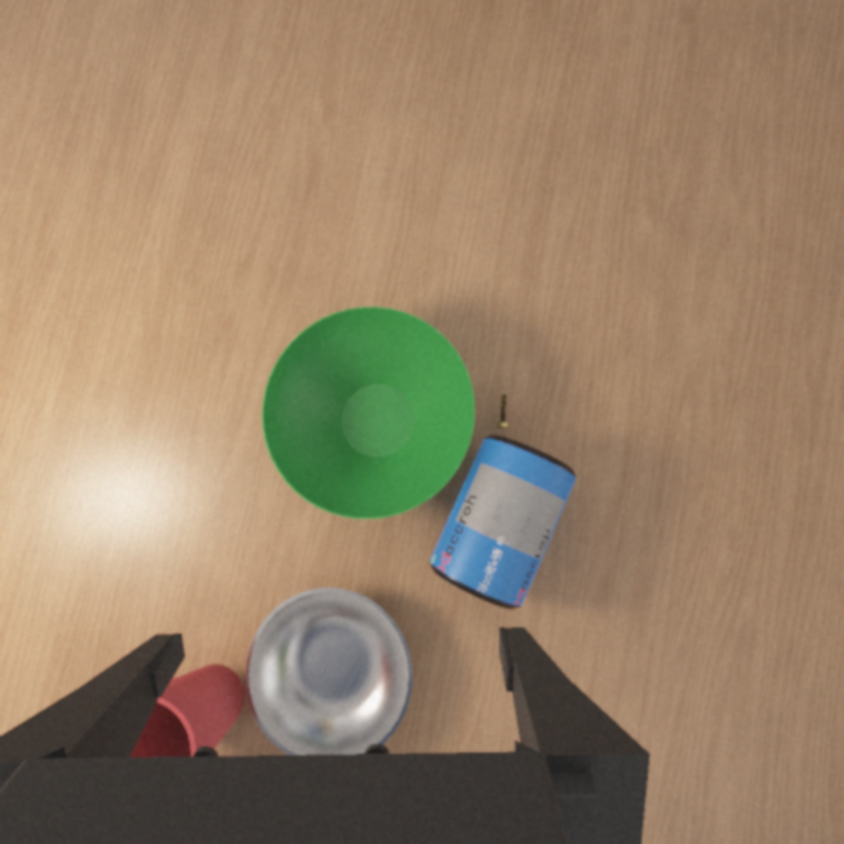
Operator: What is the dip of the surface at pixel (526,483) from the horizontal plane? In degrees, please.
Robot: 4
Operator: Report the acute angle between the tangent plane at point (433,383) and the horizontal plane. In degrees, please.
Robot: 46
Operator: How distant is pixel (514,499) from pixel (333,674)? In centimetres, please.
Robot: 20.8
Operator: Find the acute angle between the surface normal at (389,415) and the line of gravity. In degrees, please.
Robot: 0
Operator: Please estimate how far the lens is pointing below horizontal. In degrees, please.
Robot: 81
